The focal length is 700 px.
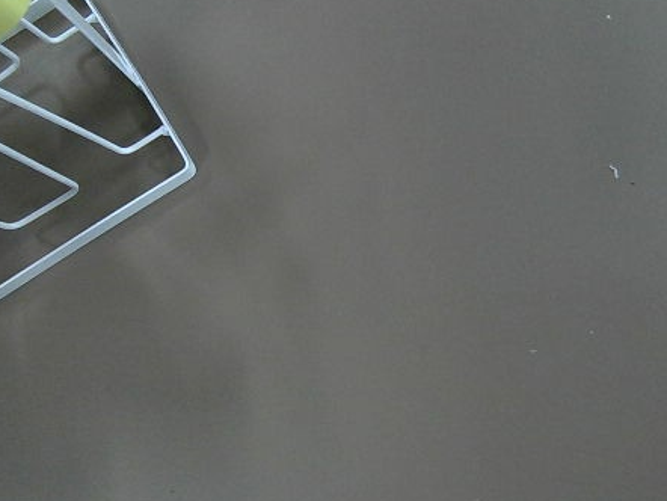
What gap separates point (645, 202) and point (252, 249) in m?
0.212

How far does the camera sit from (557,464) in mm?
357

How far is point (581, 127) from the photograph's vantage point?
37.7 centimetres

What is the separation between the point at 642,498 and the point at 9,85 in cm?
41.0

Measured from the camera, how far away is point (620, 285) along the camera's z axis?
36.5 cm

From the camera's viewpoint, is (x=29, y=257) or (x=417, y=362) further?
(x=29, y=257)

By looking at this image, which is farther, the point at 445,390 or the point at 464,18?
the point at 464,18

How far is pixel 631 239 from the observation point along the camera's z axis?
367mm

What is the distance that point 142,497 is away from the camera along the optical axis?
14.72 inches

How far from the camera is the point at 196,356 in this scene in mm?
380

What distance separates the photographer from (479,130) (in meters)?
0.382

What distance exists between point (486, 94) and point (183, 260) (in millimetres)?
190

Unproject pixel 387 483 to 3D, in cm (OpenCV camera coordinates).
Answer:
(2.8, 12.1, 36.3)

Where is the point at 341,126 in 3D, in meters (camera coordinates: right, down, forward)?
(0.005, -0.069, 0.389)

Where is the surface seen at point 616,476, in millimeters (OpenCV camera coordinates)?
(144, 115, 354)

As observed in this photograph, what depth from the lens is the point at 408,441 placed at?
0.365 m

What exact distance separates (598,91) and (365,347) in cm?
18.8

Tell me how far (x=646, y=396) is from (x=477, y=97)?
0.595ft

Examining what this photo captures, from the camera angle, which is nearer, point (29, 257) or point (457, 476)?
point (457, 476)

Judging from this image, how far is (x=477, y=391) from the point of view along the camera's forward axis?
36.5cm

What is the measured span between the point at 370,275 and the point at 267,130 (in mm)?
99
